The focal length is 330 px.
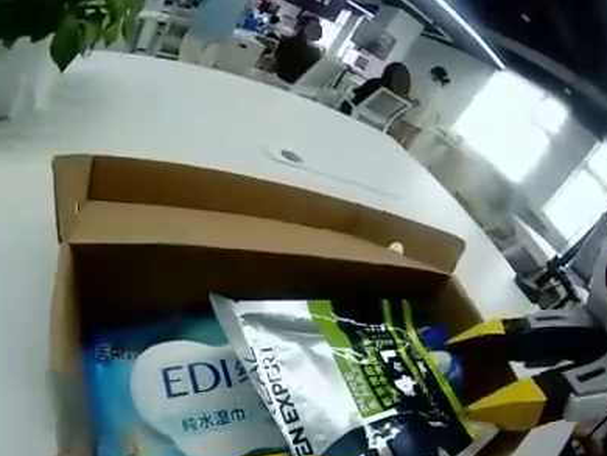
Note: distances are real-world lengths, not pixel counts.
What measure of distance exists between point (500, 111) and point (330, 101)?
305.8 cm

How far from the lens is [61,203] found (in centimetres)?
11.5

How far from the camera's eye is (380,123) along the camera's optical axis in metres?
3.122

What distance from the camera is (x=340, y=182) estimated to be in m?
0.567

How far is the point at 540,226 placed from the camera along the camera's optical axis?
3.643 metres

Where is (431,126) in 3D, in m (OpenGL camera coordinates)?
(1.461, 1.238, -3.502)

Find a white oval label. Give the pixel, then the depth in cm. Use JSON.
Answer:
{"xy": [175, 405], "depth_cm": 13.3}

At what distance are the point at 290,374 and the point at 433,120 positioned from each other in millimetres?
3780

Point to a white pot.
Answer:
(13, 80)

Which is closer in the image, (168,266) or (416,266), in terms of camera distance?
(168,266)

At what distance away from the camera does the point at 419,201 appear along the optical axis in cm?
73.8

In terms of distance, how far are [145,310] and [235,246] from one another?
6.0 centimetres

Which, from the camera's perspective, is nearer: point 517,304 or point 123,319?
point 123,319

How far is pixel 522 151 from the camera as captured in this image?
3988 mm

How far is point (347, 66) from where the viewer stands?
3.361m

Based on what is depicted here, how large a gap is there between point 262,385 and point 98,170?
8.91 inches

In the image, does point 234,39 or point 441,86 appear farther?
point 441,86

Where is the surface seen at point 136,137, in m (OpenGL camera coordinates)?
(-0.221, 0.133, -0.394)

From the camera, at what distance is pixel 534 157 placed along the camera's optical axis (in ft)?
12.579
